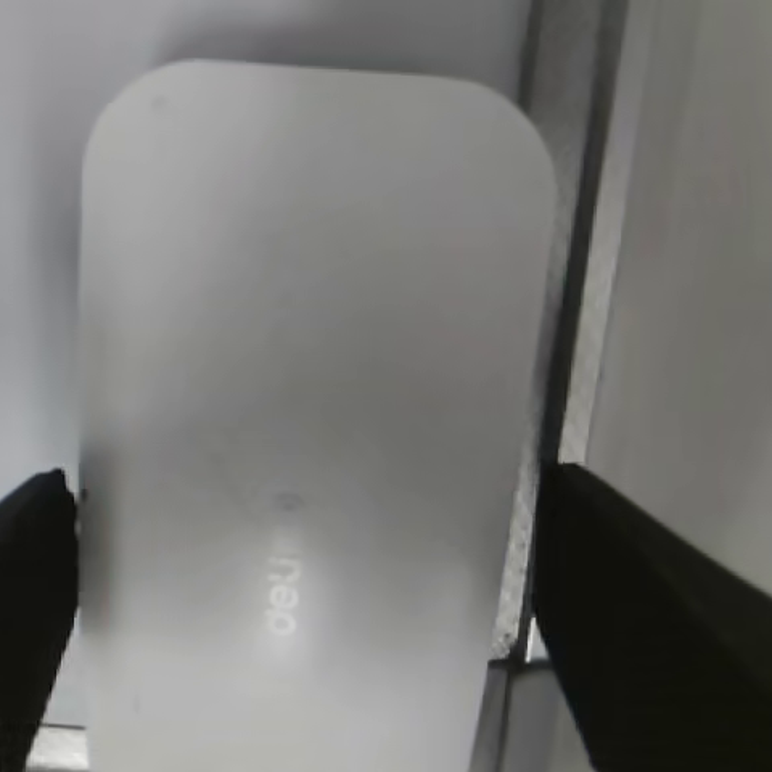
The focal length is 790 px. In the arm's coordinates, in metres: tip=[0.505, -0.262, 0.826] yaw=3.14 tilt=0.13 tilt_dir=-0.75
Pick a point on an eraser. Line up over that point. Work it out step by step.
Eraser: at (306, 418)
Where the gripper would land: (301, 522)
Offset right in the picture ≈ 0.001 m
Offset up in the picture ≈ 0.019 m
Picture right, in the arm's axes = (cos(yaw), sin(yaw)) = (cos(3.14), sin(3.14)) = (-1.000, 0.002)
Picture up, in the arm's axes = (-sin(yaw), cos(yaw)) = (-0.002, -1.000)
Move = offset right × picture right + offset up × picture up = 0.001 × (-1.000, 0.002) + 0.019 × (-0.002, -1.000) = (-0.001, -0.019) m
Goal = tip + move = (0.505, -0.262) + (-0.001, -0.019) = (0.504, -0.281) m
Length of the move = √((-0.001)² + (-0.019)²) = 0.019 m
Already lined up (within 0.02 m)? 0.019 < 0.02, so yes
